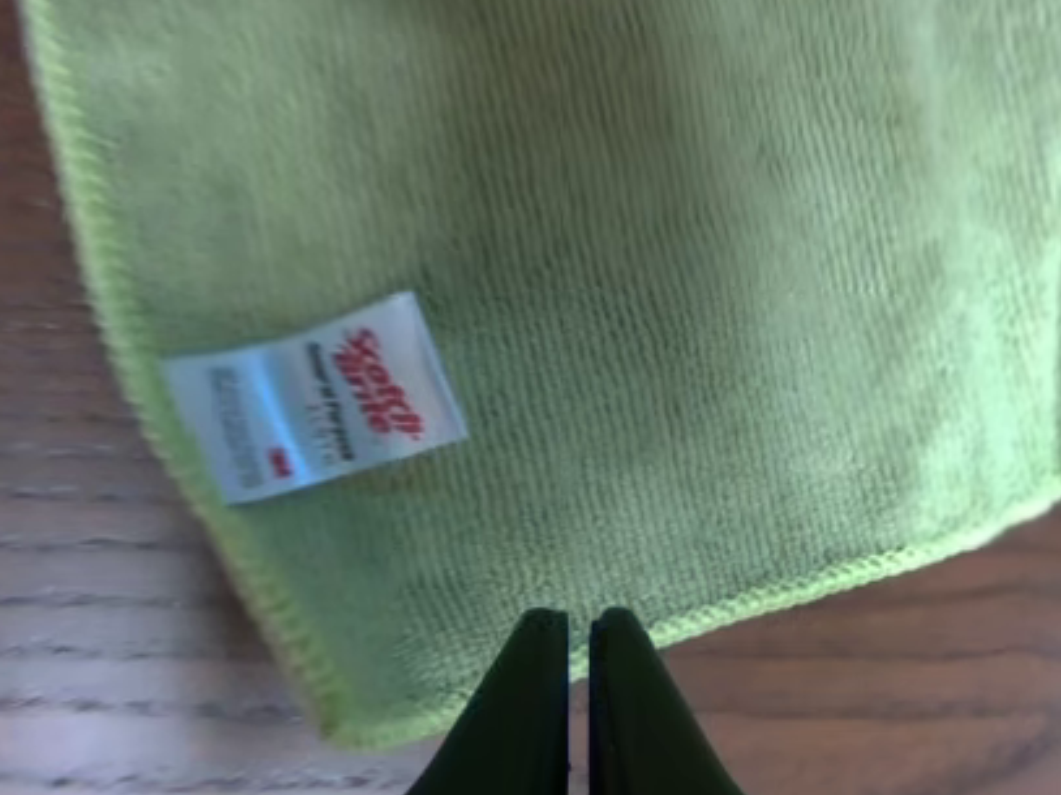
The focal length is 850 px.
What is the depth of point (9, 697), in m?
0.111
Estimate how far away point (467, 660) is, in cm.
11.8
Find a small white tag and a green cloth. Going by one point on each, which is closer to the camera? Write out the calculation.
Small white tag: pixel (314, 405), depth ≈ 11.4 cm
Green cloth: pixel (864, 181), depth ≈ 14.3 cm
Depths: 11.4 < 14.3
Answer: small white tag
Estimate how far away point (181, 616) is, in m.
0.117
